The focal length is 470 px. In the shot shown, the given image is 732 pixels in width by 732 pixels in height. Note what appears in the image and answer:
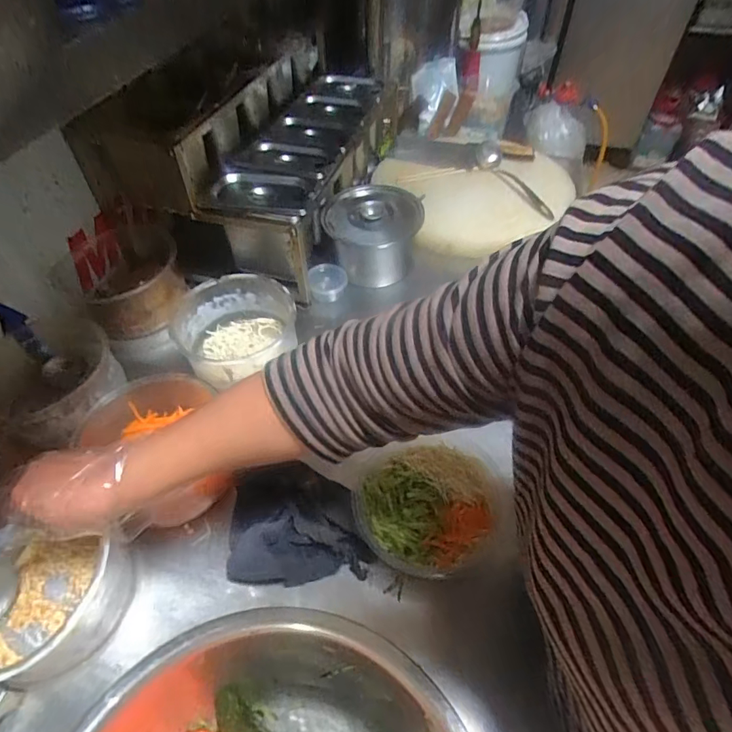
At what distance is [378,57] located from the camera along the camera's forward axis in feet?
3.705

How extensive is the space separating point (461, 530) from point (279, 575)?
204 mm

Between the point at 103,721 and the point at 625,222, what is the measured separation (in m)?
0.483

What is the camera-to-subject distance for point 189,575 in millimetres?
532

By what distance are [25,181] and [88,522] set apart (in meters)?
0.547

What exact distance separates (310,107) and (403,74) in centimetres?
29.8

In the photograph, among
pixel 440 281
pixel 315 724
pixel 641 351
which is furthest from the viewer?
pixel 440 281

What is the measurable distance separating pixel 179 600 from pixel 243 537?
0.103 metres

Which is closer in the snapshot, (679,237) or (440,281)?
(679,237)

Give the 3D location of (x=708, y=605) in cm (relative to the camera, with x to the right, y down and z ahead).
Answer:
(14.3, 10.0, 19.5)

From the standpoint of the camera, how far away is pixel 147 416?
2.054 feet

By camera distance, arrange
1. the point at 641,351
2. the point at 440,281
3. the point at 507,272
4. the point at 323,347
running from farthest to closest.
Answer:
1. the point at 440,281
2. the point at 323,347
3. the point at 507,272
4. the point at 641,351

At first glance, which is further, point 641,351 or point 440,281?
point 440,281

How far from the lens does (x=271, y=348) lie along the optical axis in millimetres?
639

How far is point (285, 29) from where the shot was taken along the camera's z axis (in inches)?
36.03

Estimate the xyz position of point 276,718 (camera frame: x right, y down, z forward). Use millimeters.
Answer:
(-85, 335, 443)

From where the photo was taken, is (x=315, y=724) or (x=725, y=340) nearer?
(x=725, y=340)

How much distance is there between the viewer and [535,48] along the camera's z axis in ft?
6.629

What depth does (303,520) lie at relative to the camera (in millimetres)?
531

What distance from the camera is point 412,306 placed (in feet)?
1.114

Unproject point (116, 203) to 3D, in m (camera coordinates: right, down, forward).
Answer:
(-0.433, -0.282, 0.809)

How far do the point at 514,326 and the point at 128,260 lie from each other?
2.585 ft

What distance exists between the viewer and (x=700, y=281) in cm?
19.8
